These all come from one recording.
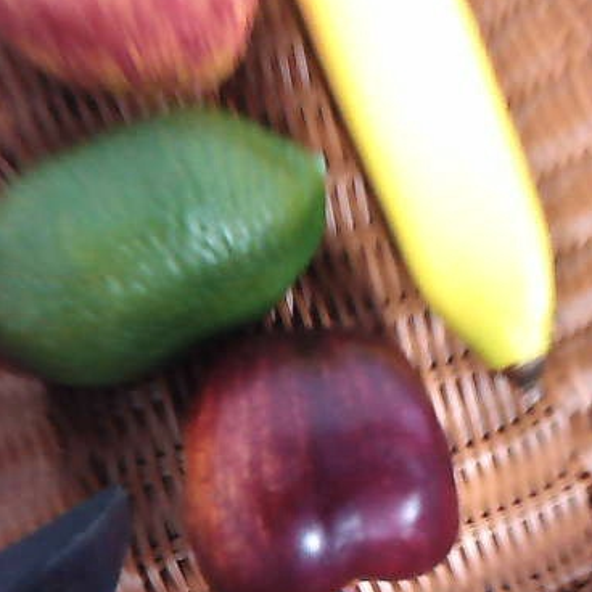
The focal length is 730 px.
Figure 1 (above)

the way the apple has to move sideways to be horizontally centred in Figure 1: right.
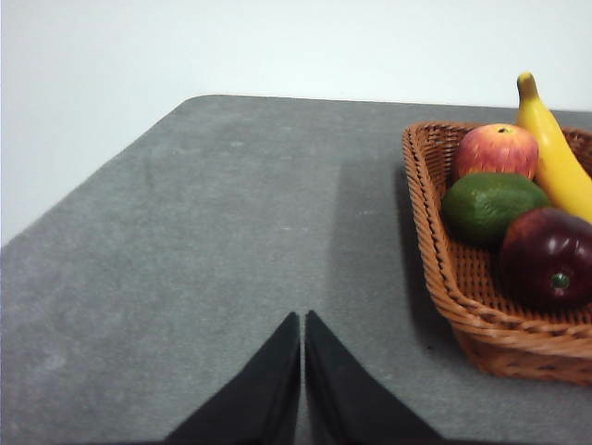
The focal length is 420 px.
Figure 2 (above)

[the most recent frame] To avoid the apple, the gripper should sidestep left.
